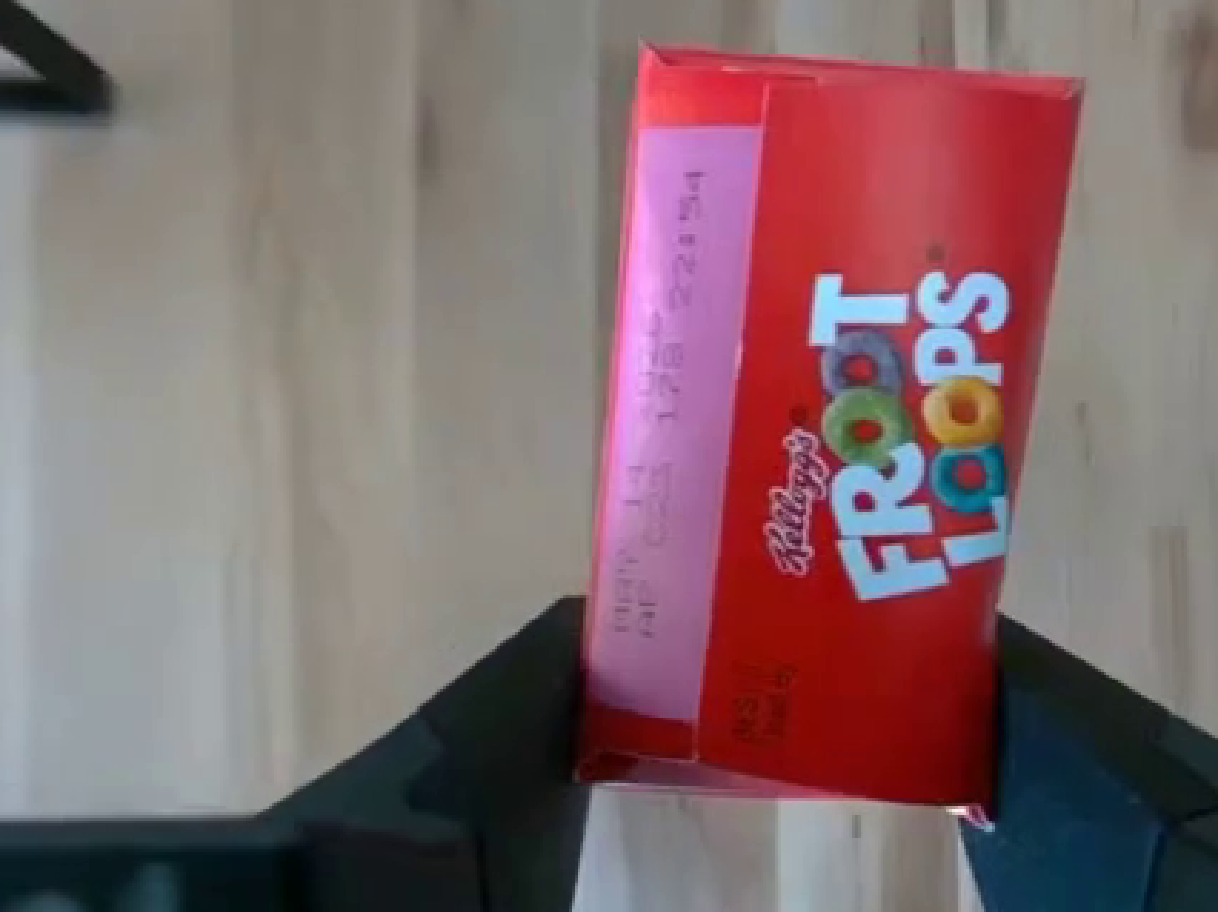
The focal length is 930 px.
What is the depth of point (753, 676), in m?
0.083
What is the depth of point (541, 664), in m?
0.084
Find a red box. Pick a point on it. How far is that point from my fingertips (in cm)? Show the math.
Where the fingertips would meet: pixel (776, 647), depth ≈ 11.0 cm
Red box: pixel (844, 187), depth ≈ 7.9 cm
Ahead = object depth - fingertip depth = 7.9 - 11.0 = -3.1 cm
Right of the fingertips ≈ 0.3 cm
Down from the fingertips ≈ -4.4 cm
Total distance = √(ahead² + right² + down²) = √((-3.1)² + 0.3² + (-4.4)²) = 5.4 cm
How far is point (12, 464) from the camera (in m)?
0.221
